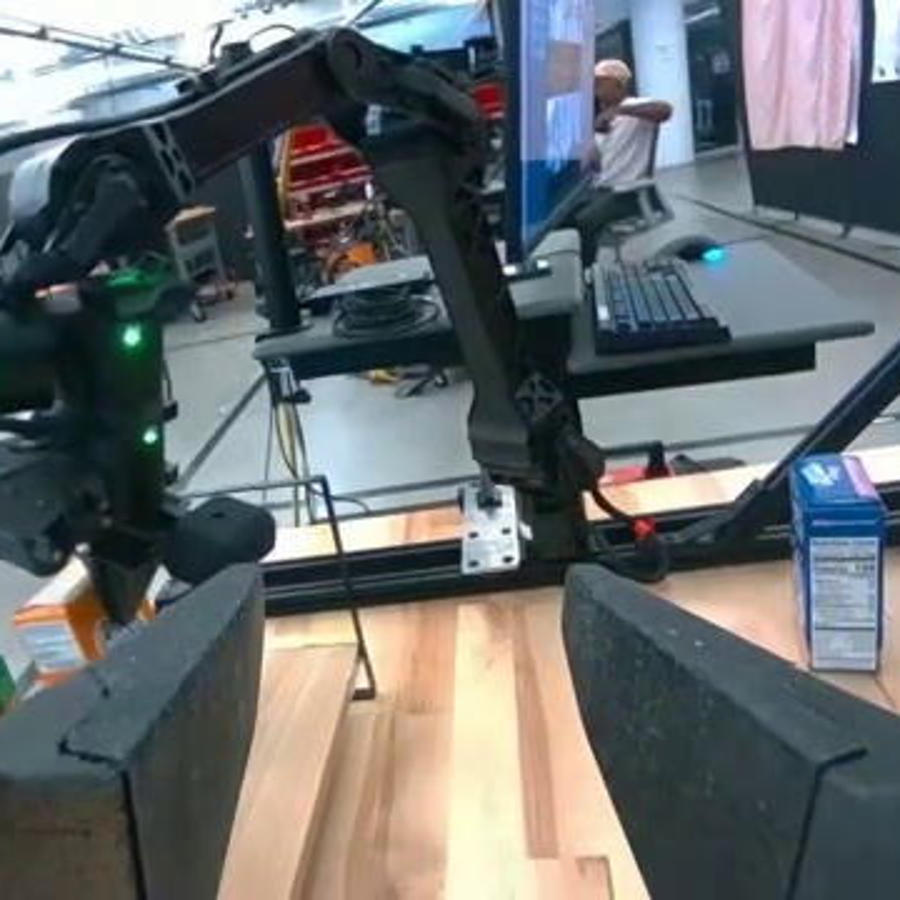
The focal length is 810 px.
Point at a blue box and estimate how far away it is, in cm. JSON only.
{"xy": [838, 511], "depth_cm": 48.1}
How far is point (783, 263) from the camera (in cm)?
127.9
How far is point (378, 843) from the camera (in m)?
0.474
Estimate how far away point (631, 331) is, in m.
1.023
